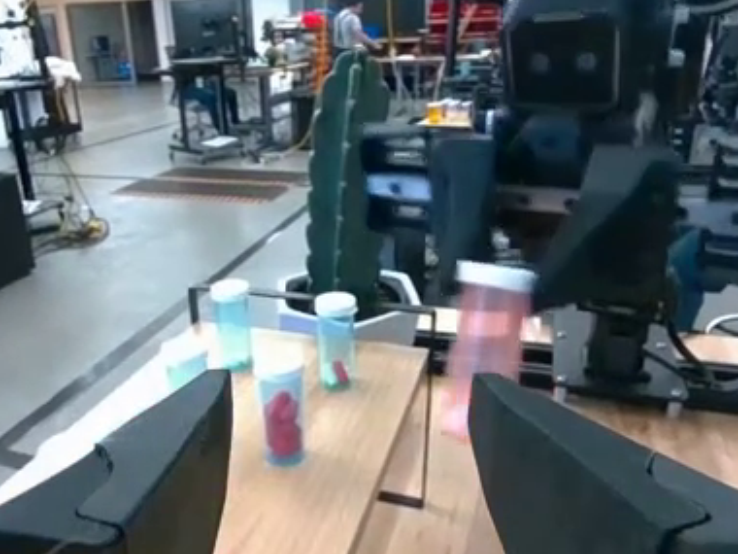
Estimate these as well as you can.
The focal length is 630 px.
So how far away from us is the pink bottle in this picture? Give it in millimeters. Reply in plain English.
I'd say 210 millimeters.
The pink bottle right of the gripper? (yes/no)
Yes
